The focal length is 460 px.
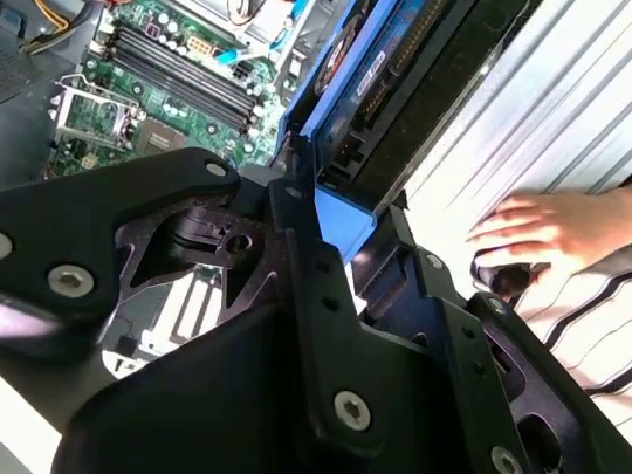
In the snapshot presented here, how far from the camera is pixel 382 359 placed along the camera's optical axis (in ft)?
0.279

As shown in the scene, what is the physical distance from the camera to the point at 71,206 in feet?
0.254

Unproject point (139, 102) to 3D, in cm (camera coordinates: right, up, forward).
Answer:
(-16.1, 12.3, 41.7)

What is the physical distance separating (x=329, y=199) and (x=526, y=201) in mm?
397

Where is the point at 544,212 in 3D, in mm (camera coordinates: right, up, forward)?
(227, 24, 457)

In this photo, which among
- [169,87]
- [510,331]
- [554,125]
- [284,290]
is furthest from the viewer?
[554,125]

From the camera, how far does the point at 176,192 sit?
0.305 feet

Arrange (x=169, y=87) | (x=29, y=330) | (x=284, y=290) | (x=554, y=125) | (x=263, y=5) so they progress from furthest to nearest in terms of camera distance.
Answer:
(x=554, y=125) → (x=169, y=87) → (x=263, y=5) → (x=284, y=290) → (x=29, y=330)

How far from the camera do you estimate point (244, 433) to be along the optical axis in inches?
2.46

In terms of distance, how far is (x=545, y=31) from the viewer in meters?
0.395

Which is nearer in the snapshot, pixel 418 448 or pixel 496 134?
pixel 418 448

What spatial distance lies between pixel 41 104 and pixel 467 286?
0.473 metres

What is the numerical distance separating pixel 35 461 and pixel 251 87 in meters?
0.375

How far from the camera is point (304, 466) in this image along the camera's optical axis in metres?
0.063

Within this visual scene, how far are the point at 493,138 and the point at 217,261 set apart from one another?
406 mm

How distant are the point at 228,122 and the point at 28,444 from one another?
1.262 feet

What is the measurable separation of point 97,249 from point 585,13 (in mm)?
454

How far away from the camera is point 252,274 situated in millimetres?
102

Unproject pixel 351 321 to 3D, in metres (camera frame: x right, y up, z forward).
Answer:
(0.006, -0.015, 0.081)

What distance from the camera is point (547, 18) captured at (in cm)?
38.9

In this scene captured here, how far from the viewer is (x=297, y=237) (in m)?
0.095

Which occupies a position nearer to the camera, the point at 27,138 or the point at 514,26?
the point at 514,26

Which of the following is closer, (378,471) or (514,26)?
(378,471)
